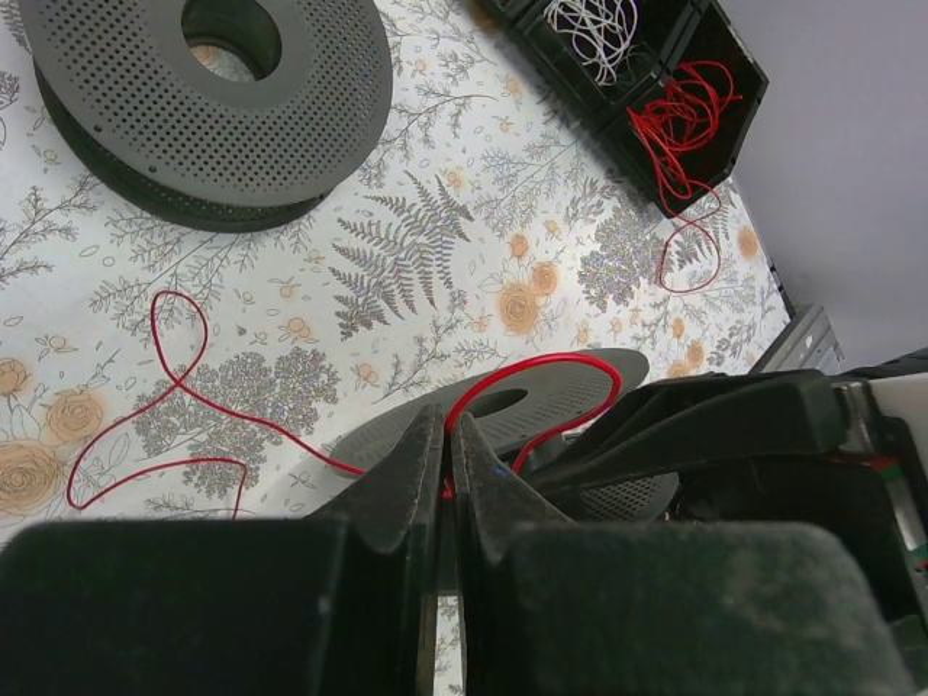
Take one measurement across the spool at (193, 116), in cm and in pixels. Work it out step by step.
Actual span ≈ 19.5 cm
Edge pixels: (52, 116), (386, 116)
Apparent span = 386 - 52 = 334 px
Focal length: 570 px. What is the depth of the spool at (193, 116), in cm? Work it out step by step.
Depth = focal length · actual span / apparent span = 570 · 19.5 / 334 = 33.3 cm
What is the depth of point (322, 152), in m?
0.34
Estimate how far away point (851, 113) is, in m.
0.60
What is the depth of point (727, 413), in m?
0.17
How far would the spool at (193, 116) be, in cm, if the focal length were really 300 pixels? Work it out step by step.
Depth = focal length · actual span / apparent span = 300 · 19.5 / 334 = 17.5 cm
